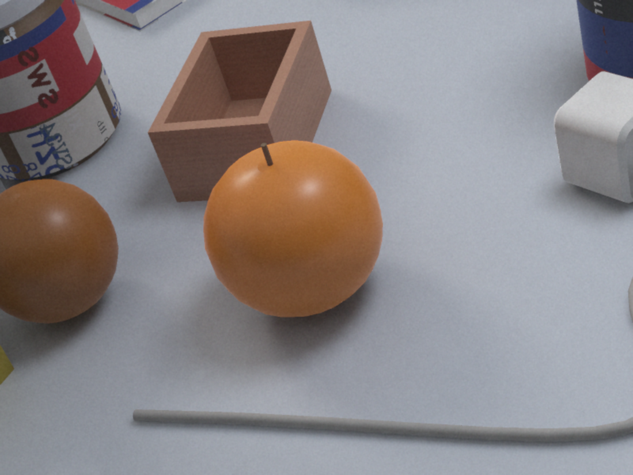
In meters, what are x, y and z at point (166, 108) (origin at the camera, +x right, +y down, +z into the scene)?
(-0.075, -0.065, 0.613)

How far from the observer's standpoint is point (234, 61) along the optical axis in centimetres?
66.5

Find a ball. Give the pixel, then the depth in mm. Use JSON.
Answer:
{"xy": [53, 251], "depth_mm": 535}

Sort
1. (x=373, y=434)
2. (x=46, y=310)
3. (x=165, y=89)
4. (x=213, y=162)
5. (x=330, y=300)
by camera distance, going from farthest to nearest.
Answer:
(x=165, y=89)
(x=213, y=162)
(x=46, y=310)
(x=330, y=300)
(x=373, y=434)

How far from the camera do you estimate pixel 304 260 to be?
0.492 m

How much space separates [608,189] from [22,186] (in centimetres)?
26.2

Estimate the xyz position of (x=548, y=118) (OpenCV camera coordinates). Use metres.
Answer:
(0.115, -0.059, 0.601)

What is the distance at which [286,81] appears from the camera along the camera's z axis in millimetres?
605

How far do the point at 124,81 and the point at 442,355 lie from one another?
1.069 feet

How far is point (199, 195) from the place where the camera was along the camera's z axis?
2.037ft

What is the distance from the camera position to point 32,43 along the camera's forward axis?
62.7cm

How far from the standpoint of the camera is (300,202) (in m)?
0.491

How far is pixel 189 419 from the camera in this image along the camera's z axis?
1.647ft

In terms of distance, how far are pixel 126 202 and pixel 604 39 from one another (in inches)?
10.05

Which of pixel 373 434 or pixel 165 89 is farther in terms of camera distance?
pixel 165 89

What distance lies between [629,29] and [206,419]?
0.258 metres

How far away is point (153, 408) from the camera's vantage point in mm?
517

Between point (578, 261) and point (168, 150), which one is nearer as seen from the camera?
point (578, 261)
